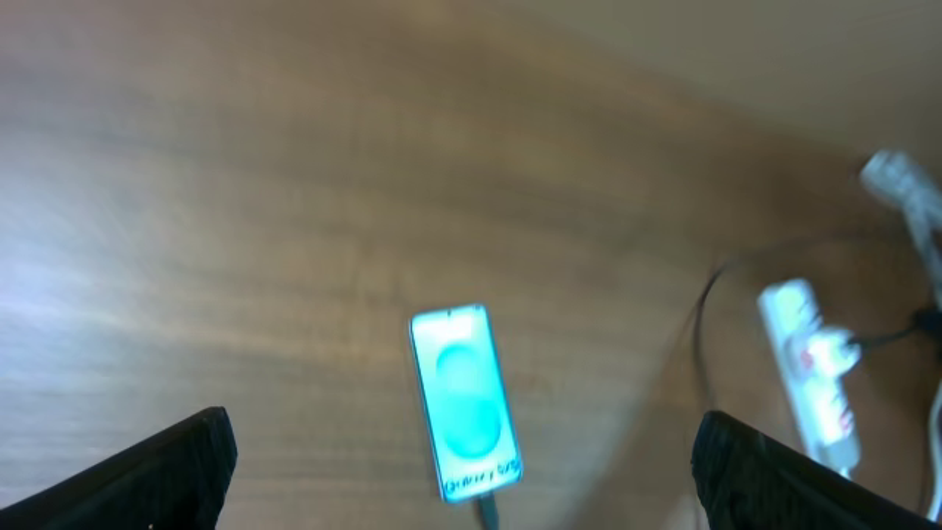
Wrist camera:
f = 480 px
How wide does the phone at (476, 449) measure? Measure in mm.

Probably around 68 millimetres.

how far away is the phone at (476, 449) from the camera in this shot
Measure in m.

Looks like 0.380 metres.

